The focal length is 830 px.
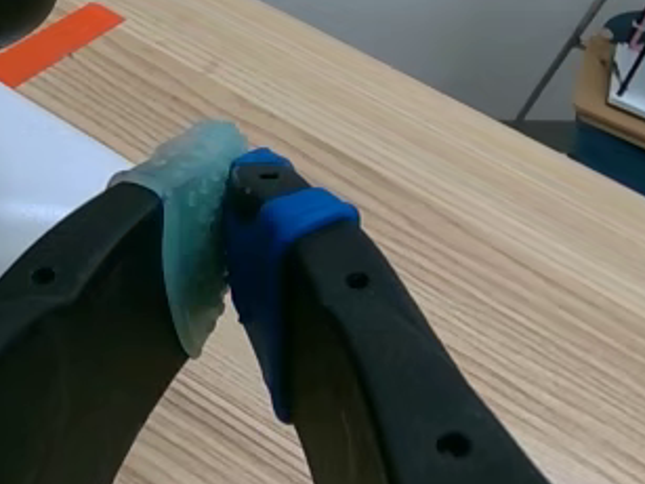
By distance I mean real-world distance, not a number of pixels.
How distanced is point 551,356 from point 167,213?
229 mm

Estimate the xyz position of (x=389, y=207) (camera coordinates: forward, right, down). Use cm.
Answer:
(33.9, 2.7, -1.5)

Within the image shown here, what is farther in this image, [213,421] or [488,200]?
[488,200]

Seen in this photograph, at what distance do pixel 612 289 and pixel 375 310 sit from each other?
0.276 metres

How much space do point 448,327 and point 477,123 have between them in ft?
0.433

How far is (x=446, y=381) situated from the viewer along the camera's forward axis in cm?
7.6

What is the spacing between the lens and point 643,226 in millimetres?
370

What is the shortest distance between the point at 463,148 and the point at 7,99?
21.0 cm

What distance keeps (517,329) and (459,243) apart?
0.044 metres

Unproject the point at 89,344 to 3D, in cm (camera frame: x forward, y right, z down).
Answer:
(9.1, -2.6, 1.1)

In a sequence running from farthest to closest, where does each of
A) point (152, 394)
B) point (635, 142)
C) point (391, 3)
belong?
point (391, 3)
point (635, 142)
point (152, 394)

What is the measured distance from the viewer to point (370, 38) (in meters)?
1.316

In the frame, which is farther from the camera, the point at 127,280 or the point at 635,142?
the point at 635,142

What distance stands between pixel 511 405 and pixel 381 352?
219mm

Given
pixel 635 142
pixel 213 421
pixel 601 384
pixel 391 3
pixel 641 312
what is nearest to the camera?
pixel 213 421

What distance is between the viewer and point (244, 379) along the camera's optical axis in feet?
0.876

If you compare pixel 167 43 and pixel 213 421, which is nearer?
pixel 213 421

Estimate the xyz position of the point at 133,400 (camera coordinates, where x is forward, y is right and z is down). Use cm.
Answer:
(10.6, -2.4, 2.0)

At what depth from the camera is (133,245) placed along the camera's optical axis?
99 mm

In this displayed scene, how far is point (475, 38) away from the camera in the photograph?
130.0cm

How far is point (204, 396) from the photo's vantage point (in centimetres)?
26.0

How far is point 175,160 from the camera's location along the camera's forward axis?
116 millimetres

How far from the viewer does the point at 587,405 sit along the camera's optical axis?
11.58 inches
